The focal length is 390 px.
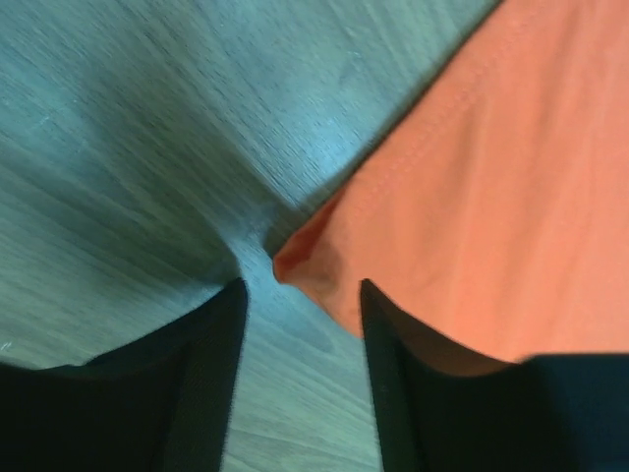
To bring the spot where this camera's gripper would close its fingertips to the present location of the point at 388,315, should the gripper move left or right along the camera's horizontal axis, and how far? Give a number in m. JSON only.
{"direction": "right", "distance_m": 0.025}

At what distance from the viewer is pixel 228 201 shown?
0.443 feet

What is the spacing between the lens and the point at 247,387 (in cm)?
18.3

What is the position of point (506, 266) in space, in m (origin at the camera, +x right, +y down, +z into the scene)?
(0.101, 0.014, 0.204)

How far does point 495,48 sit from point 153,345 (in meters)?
0.15

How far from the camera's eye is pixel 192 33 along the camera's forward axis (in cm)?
10.8

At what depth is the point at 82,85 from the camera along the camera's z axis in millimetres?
104

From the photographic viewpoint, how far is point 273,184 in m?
0.14

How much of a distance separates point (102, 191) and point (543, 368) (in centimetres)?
12.4

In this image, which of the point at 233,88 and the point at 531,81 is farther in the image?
the point at 531,81

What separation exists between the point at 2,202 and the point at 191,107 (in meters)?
0.06

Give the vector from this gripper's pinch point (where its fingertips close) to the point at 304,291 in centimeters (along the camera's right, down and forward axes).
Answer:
(0.0, 0.5, 1.4)

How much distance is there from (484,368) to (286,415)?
0.16m

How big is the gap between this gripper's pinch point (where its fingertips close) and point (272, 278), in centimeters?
1.5

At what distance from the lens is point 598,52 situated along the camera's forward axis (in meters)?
0.16

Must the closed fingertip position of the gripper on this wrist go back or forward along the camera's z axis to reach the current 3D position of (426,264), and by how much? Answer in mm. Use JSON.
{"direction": "forward", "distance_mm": 32}

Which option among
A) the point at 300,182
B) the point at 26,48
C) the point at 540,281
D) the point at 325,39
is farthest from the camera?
the point at 540,281

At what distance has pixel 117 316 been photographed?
0.14 meters

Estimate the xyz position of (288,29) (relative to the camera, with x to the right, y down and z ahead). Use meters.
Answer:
(-0.009, -0.064, 0.116)

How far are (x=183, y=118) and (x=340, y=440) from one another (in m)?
0.20

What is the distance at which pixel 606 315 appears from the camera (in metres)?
0.27

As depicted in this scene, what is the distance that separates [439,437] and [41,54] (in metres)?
0.12

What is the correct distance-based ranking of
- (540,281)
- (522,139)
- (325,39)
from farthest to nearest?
(540,281) → (522,139) → (325,39)

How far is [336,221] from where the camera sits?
149mm

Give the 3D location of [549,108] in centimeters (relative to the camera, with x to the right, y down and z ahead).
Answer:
(10.0, -5.7, 16.4)

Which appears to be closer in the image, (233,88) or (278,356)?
(233,88)

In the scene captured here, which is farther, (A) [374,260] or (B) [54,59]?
(A) [374,260]
